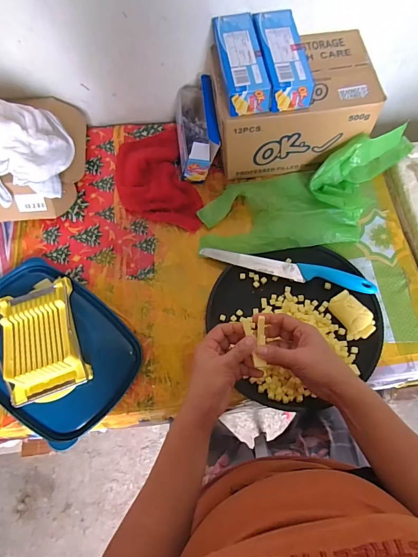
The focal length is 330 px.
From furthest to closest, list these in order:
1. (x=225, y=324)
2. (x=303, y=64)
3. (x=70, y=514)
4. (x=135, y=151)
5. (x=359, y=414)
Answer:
(x=70, y=514)
(x=135, y=151)
(x=303, y=64)
(x=225, y=324)
(x=359, y=414)

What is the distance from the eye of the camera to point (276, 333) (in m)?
0.468

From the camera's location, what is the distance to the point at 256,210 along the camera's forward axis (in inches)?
25.83

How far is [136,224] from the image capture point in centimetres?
68.0

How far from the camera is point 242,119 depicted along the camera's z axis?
0.575 m

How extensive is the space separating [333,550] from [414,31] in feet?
2.710

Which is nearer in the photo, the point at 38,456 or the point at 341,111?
the point at 341,111

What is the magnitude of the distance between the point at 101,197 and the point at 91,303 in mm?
230

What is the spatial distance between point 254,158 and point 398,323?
1.329ft

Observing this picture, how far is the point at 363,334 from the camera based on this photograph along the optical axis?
1.807 feet

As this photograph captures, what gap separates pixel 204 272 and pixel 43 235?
0.327 m

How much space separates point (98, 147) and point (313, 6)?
1.615ft

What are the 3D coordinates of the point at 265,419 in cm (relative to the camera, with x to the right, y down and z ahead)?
(20.9, 52.4, 120.2)

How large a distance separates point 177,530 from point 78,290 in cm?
42.3

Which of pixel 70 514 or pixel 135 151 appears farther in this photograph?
pixel 70 514

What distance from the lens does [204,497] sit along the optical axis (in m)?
0.439

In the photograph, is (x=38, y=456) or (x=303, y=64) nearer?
(x=303, y=64)

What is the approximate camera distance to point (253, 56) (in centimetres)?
55.8

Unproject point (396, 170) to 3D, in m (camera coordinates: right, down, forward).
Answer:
(0.376, -0.215, 0.657)

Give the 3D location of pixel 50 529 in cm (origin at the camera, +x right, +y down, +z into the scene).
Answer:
(-52.3, 83.7, 111.4)

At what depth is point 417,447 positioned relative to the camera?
1.142 feet

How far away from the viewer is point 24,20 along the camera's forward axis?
1.981 feet

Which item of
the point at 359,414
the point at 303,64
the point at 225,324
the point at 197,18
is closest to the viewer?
the point at 359,414
